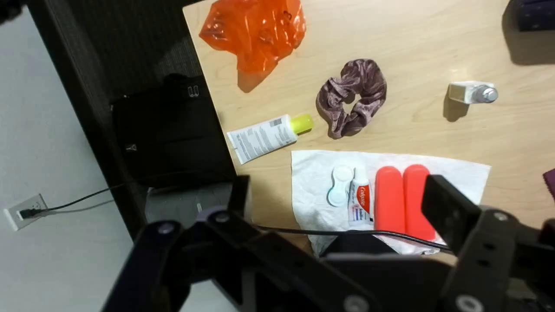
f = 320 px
Operator: In terms of depth, which comes first from the camera: the yellow-capped tube located at <269, 136> or the white bottle located at <473, 92>?
Robot: the white bottle
Operator: How far from the camera would you say the scrunchie located at <354, 97> is?
Robot: 447 mm
Operator: Of the toothpaste tube located at <361, 201> and the orange bag located at <256, 35>, which has the smaller depth?
Robot: the orange bag
Operator: How far is the table located at <416, 56> from where the picture was taken?
Robot: 425 mm
